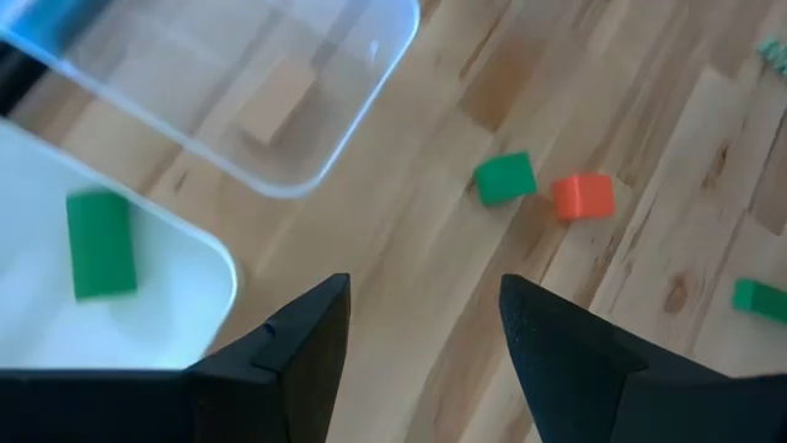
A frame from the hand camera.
To get to the spot where the green block seen at (100, 211) is, the red block seen at (583, 195) should go, by the camera's axes, 30.4 cm to the left, 1.4 cm down and 6.1 cm back.
If the rectangular tan block seen at (268, 110) were picked up and set down at the green block seen at (100, 211), it would have traveled across the image to the left.
Sliding the rectangular tan block seen at (268, 110) over to the red block seen at (583, 195) would move it in the image in this vertical direction: down.
